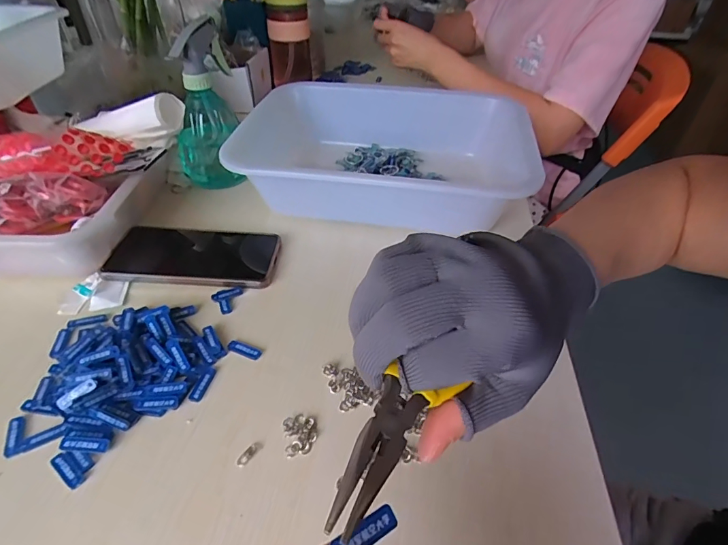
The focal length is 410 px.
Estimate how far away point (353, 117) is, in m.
0.484
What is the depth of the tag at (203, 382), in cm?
32.0
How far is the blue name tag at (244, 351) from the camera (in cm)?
34.6
